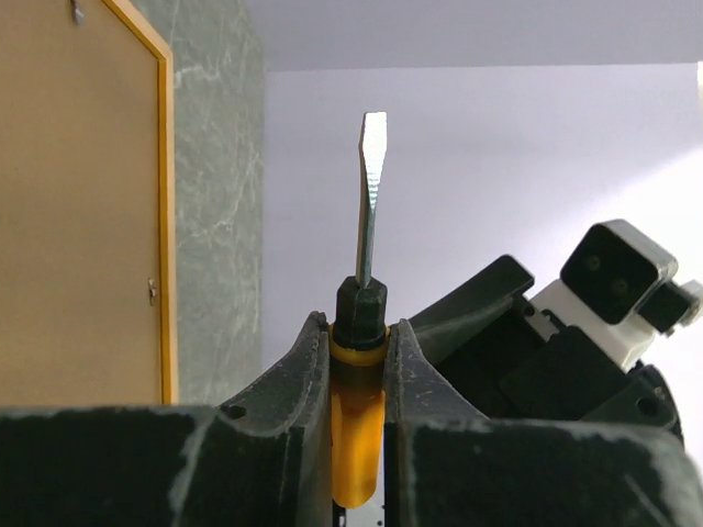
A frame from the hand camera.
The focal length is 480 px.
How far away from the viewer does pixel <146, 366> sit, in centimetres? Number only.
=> 38.6
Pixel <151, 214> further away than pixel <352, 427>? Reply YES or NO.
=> YES.
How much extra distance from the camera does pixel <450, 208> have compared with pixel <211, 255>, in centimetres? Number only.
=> 31.4
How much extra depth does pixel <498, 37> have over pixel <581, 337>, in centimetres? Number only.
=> 62.8
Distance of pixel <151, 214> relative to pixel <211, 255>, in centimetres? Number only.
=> 17.5
